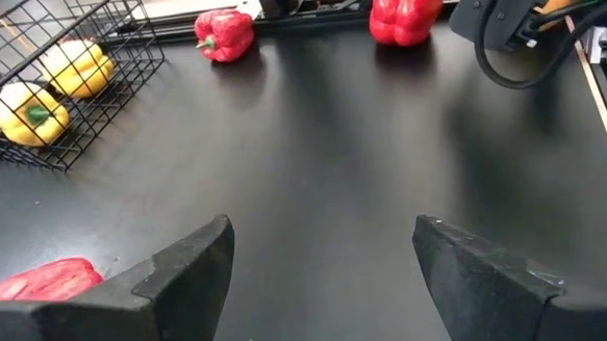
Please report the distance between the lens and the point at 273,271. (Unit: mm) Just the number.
247
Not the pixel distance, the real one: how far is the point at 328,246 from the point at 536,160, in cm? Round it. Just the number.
17
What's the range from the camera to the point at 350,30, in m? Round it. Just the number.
0.44
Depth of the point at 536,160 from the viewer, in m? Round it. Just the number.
0.26
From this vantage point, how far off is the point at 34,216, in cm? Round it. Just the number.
35
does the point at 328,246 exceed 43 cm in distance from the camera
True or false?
False.
